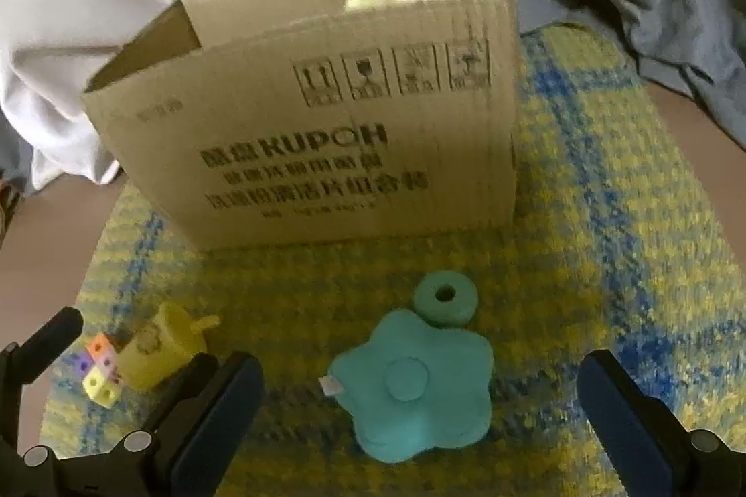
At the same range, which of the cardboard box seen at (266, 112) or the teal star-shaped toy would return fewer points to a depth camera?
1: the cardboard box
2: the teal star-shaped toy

2

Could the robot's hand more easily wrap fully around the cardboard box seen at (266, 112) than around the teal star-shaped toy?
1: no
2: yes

1

